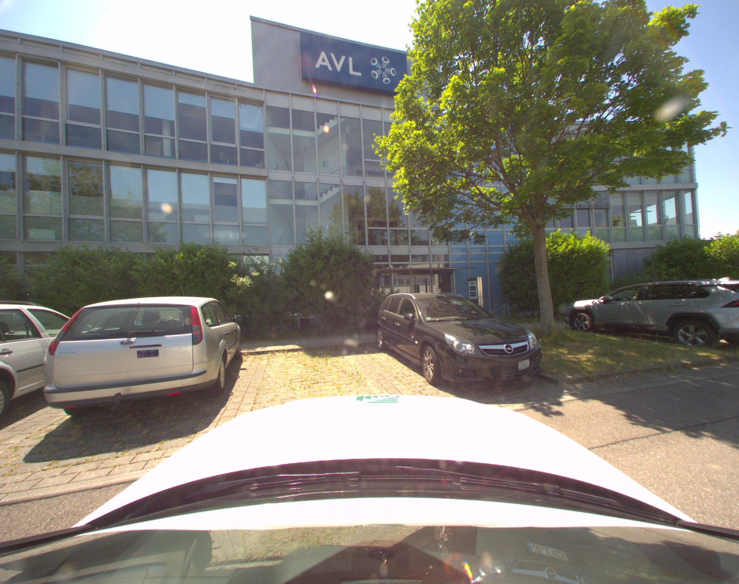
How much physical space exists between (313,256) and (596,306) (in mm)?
9402

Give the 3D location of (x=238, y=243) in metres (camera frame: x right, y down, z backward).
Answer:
(-6.26, -2.12, -12.71)

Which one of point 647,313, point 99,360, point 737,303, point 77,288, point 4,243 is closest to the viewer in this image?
point 99,360

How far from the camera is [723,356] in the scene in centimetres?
539

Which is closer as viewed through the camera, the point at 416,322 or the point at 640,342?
the point at 416,322

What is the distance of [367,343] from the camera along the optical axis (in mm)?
8002

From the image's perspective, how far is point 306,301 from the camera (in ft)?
31.5

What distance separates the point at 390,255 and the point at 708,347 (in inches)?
445

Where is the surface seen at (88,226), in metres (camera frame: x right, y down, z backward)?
(-11.19, -2.46, -10.82)

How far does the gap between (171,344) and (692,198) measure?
27948mm

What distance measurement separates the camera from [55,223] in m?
10.5

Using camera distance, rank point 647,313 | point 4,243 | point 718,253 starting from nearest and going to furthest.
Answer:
1. point 647,313
2. point 4,243
3. point 718,253

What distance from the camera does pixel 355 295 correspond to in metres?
10.2

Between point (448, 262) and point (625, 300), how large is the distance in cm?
856

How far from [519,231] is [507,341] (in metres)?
5.23

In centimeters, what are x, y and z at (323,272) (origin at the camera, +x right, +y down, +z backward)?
(-180, -61, -965)

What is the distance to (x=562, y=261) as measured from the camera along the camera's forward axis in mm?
12017

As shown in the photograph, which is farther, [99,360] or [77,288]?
[77,288]

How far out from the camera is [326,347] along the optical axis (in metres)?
7.61

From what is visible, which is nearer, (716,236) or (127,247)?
(127,247)

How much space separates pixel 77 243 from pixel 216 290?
702 centimetres

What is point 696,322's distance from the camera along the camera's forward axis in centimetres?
642

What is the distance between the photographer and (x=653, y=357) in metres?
5.30
